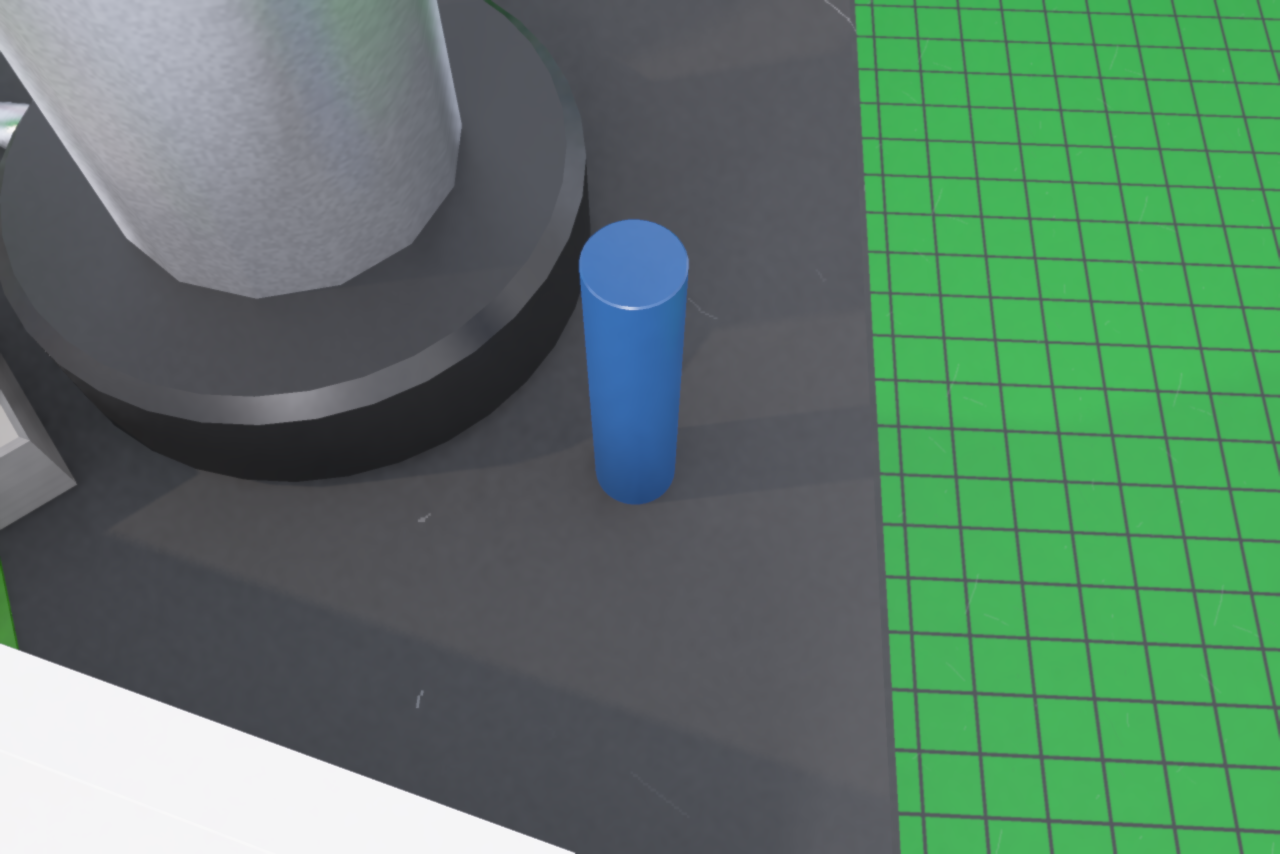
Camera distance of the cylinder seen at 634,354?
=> 18.7 cm
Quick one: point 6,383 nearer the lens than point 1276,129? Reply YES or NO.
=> YES
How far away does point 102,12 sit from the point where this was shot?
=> 16.1 cm
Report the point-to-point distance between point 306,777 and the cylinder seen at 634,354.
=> 8.2 cm
